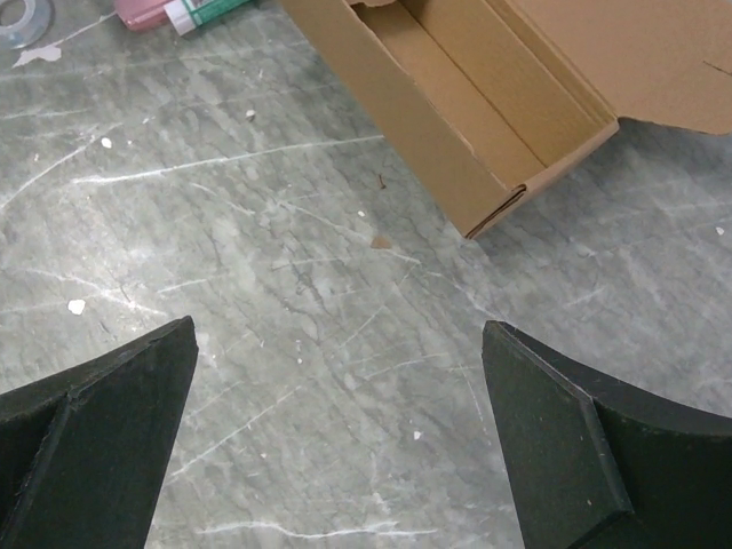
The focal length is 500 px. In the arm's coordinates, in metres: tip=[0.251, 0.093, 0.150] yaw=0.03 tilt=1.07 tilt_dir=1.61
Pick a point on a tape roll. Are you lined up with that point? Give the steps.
Tape roll: at (10, 37)
Going straight down, the gripper lands at: (354, 353)
Error right in the image ≈ -0.232 m
Error up in the image ≈ 0.209 m
Image right, in the arm's axes = (cos(yaw), sin(yaw)) = (cos(0.03), sin(0.03)) = (1.000, 0.030)
Image up, in the arm's axes = (-sin(yaw), cos(yaw)) = (-0.030, 1.000)
Move = error right × image right + error up × image up = -0.232 × (1.000, 0.030) + 0.209 × (-0.030, 1.000) = (-0.238, 0.202) m
Goal = tip + move = (0.251, 0.093) + (-0.238, 0.202) = (0.013, 0.295) m
Distance to move = √((-0.238)² + 0.202²) = 0.312 m
Lined up (within 0.02 m)? 0.312 ≥ 0.02, so no
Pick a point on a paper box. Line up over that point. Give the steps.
Paper box: at (495, 85)
Going straight down, the gripper lands at: (354, 353)
Error right in the image ≈ 0.089 m
Error up in the image ≈ 0.165 m
Image right, in the arm's axes = (cos(yaw), sin(yaw)) = (cos(0.03), sin(0.03)) = (1.000, 0.030)
Image up, in the arm's axes = (-sin(yaw), cos(yaw)) = (-0.030, 1.000)
Move = error right × image right + error up × image up = 0.089 × (1.000, 0.030) + 0.165 × (-0.030, 1.000) = (0.084, 0.168) m
Goal = tip + move = (0.251, 0.093) + (0.084, 0.168) = (0.335, 0.261) m
Distance to move = √(0.084² + 0.168²) = 0.188 m
Already lined up (within 0.02 m)? 0.188 ≥ 0.02, so no
